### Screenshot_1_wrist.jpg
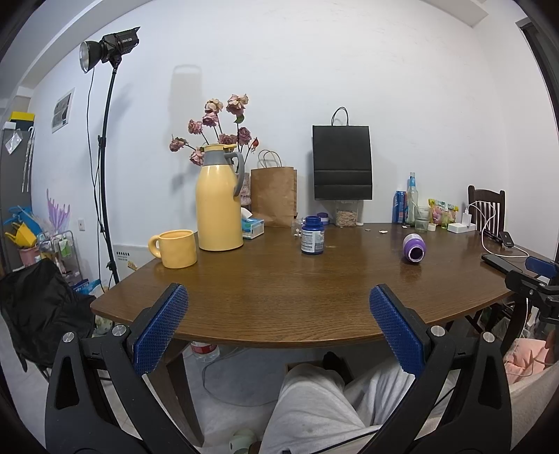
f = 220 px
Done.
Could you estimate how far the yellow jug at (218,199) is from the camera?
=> 0.568 m.
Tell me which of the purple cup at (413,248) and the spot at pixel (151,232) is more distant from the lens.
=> The spot at pixel (151,232).
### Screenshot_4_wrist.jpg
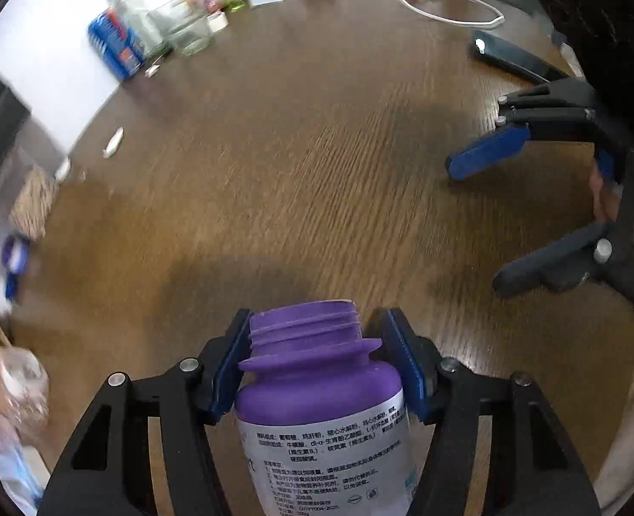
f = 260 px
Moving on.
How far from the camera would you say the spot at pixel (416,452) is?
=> 0.102 m.
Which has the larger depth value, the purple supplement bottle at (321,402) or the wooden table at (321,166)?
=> The wooden table.
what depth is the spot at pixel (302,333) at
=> 0.079 m.
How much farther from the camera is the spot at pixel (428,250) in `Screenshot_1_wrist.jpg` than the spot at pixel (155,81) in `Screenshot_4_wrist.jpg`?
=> 0.278 m.
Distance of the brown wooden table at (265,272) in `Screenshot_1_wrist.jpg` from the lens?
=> 0.460 m.
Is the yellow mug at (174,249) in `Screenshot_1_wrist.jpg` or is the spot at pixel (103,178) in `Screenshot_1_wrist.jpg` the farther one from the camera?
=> The spot at pixel (103,178) in `Screenshot_1_wrist.jpg`.
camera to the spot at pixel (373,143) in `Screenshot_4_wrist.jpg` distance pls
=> 0.163 m.
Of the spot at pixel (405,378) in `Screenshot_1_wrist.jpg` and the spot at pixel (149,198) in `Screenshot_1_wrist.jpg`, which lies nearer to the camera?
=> The spot at pixel (405,378) in `Screenshot_1_wrist.jpg`.
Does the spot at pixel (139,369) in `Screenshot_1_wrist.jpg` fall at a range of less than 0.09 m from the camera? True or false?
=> True.
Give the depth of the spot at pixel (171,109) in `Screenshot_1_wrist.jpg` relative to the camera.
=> 0.928 m.
